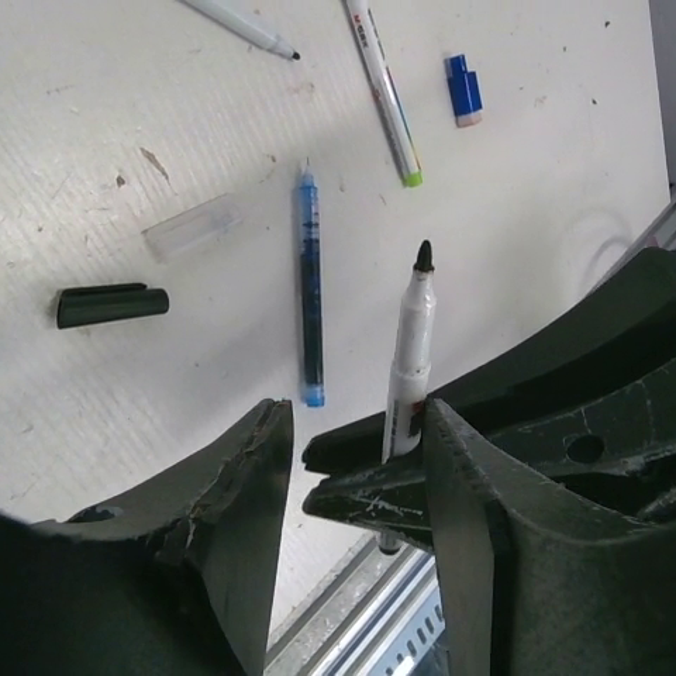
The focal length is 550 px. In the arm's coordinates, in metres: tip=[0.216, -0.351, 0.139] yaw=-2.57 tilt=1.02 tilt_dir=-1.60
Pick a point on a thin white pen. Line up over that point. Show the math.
Thin white pen: at (234, 20)
Where the gripper would land: (170, 365)
Offset right in the picture: about 0.028 m
Offset up in the picture: about 0.146 m
Picture right, in the arm's axes = (cos(yaw), sin(yaw)) = (cos(-2.57), sin(-2.57)) = (-0.841, -0.541)
Picture up, in the arm's axes = (-sin(yaw), cos(yaw)) = (0.541, -0.841)
Move = offset right * picture right + offset up * picture up = 0.028 * (-0.841, -0.541) + 0.146 * (0.541, -0.841) = (0.055, -0.138) m
Goal = tip + move = (0.216, -0.351) + (0.055, -0.138) = (0.271, -0.489) m
Length of the move = sqrt(0.055^2 + (-0.138)^2) = 0.149 m
Lined up to begin with (within 0.02 m)? 0.149 >= 0.02, so no
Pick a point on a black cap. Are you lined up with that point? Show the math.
Black cap: at (88, 306)
Where the gripper would land: (170, 365)
Offset right in the picture: about -0.035 m
Offset up in the picture: about 0.027 m
Picture right, in the arm's axes = (cos(yaw), sin(yaw)) = (cos(-2.57), sin(-2.57)) = (-0.841, -0.541)
Picture up, in the arm's axes = (-sin(yaw), cos(yaw)) = (0.541, -0.841)
Move = offset right * picture right + offset up * picture up = -0.035 * (-0.841, -0.541) + 0.027 * (0.541, -0.841) = (0.044, -0.004) m
Goal = tip + move = (0.216, -0.351) + (0.044, -0.004) = (0.260, -0.355) m
Length of the move = sqrt(0.044^2 + (-0.004)^2) = 0.044 m
Lined up (within 0.02 m)? 0.044 >= 0.02, so no
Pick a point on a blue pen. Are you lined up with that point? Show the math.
Blue pen: at (309, 257)
Where the gripper would land: (170, 365)
Offset right in the picture: about 0.068 m
Offset up in the picture: about 0.049 m
Picture right, in the arm's axes = (cos(yaw), sin(yaw)) = (cos(-2.57), sin(-2.57)) = (-0.841, -0.541)
Picture up, in the arm's axes = (-sin(yaw), cos(yaw)) = (0.541, -0.841)
Move = offset right * picture right + offset up * picture up = 0.068 * (-0.841, -0.541) + 0.049 * (0.541, -0.841) = (-0.031, -0.078) m
Goal = tip + move = (0.216, -0.351) + (-0.031, -0.078) = (0.185, -0.429) m
Length of the move = sqrt((-0.031)^2 + (-0.078)^2) = 0.084 m
Lined up (within 0.02 m)? 0.084 >= 0.02, so no
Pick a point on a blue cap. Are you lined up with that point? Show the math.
Blue cap: at (462, 80)
Where the gripper would land: (170, 365)
Offset right in the picture: about 0.175 m
Offset up in the picture: about 0.155 m
Picture right, in the arm's axes = (cos(yaw), sin(yaw)) = (cos(-2.57), sin(-2.57)) = (-0.841, -0.541)
Picture up, in the arm's axes = (-sin(yaw), cos(yaw)) = (0.541, -0.841)
Move = offset right * picture right + offset up * picture up = 0.175 * (-0.841, -0.541) + 0.155 * (0.541, -0.841) = (-0.063, -0.225) m
Goal = tip + move = (0.216, -0.351) + (-0.063, -0.225) = (0.153, -0.576) m
Length of the move = sqrt((-0.063)^2 + (-0.225)^2) = 0.234 m
Lined up (within 0.02 m)? 0.234 >= 0.02, so no
